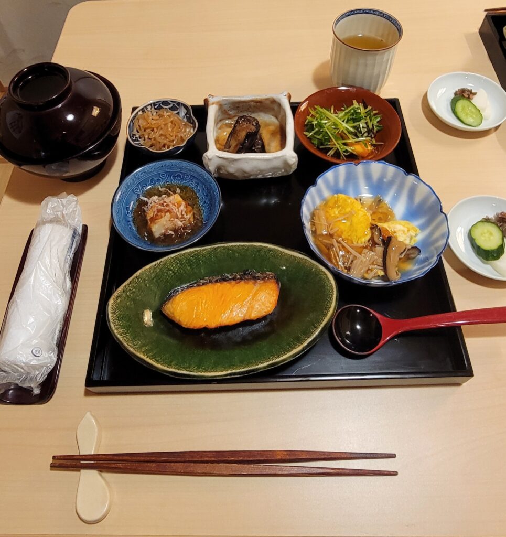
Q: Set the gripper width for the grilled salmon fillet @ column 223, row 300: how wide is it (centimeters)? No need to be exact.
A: 4 centimetres
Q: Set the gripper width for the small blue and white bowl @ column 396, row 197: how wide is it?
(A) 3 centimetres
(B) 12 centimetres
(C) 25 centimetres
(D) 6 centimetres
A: B
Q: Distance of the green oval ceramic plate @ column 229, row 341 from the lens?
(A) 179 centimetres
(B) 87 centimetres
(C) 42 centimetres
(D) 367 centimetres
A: C
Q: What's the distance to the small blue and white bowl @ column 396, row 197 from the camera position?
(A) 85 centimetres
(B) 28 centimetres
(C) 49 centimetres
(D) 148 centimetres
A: C
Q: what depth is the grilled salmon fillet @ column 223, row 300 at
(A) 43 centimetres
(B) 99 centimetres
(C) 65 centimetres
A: A
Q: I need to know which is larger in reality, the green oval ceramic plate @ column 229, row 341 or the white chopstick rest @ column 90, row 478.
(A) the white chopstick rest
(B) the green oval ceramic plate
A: B
